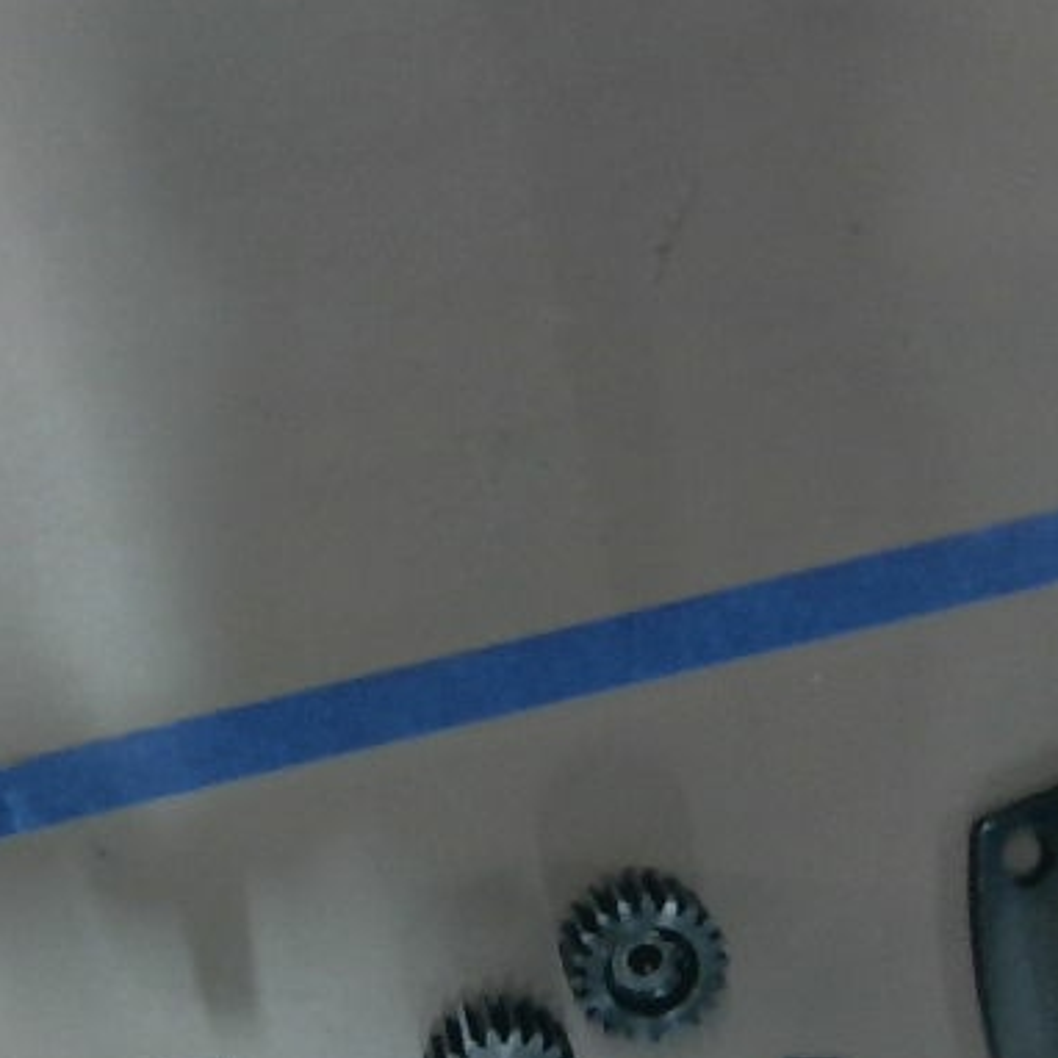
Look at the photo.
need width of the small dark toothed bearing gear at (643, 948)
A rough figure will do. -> 0.02 meters
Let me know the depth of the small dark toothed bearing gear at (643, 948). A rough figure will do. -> 0.18 meters
